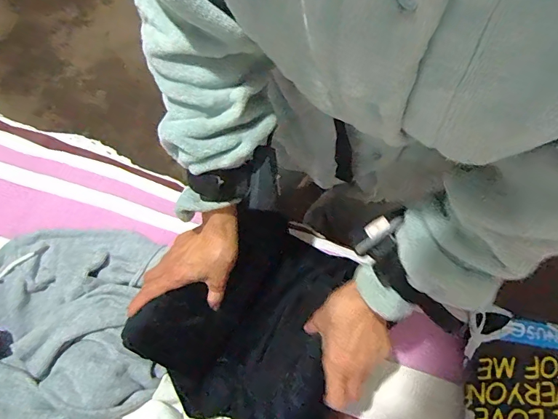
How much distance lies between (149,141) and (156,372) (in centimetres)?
96.5

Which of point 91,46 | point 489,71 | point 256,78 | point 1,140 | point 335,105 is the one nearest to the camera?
point 489,71

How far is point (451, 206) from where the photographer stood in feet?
1.13

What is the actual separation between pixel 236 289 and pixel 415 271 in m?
0.25

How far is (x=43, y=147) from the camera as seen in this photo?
2.066 feet

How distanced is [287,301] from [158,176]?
0.30m

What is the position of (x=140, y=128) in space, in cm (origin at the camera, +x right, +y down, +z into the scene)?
(-45.7, -26.7, 134.4)

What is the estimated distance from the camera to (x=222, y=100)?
14.86 inches

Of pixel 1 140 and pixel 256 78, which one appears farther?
pixel 1 140

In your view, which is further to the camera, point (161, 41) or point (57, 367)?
point (57, 367)

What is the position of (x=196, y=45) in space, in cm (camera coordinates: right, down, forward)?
(-6.9, -13.7, 34.4)

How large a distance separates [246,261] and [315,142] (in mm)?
182

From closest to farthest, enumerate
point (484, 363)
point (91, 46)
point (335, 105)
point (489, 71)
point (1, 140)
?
point (489, 71) → point (335, 105) → point (484, 363) → point (1, 140) → point (91, 46)

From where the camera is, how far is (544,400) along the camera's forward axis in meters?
0.46

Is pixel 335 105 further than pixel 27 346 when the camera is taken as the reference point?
No

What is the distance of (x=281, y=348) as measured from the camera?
1.706 feet

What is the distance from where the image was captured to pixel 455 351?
538 mm

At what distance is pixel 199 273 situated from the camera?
18.34 inches

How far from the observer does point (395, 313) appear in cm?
39.1

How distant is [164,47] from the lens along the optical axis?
0.34 meters

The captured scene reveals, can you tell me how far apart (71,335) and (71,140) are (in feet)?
1.04

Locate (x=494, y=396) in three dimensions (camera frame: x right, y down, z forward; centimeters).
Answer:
(24.5, 21.3, 47.3)

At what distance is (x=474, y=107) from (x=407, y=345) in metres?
0.41
